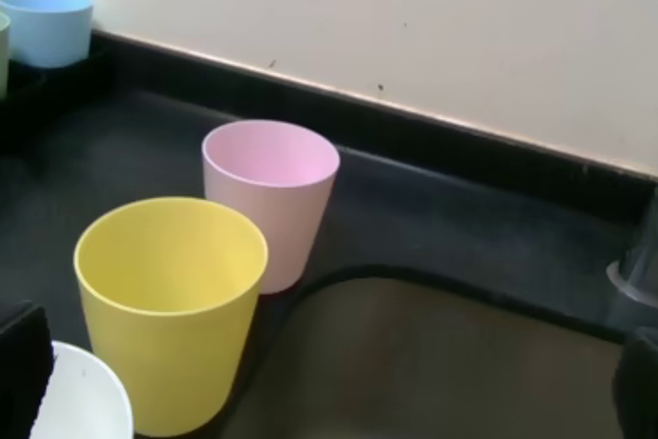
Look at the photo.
**Which horizontal direction in the camera image points from the pink cup located at (270, 157) toward the yellow cup located at (170, 254): right or left?**
left

**If this image loads line by line from the bottom up, which of the pink cup located at (270, 157) or the yellow cup located at (170, 254) appears on screen first?**
the yellow cup

**Starting a slow downward pan at the top of the picture, which would a viewer see before the other: the pink cup located at (270, 157) or the yellow cup located at (170, 254)?**
the pink cup

**If the pink cup located at (270, 157) slid straight away from the gripper, which way would it move across this image, left or right?**
left

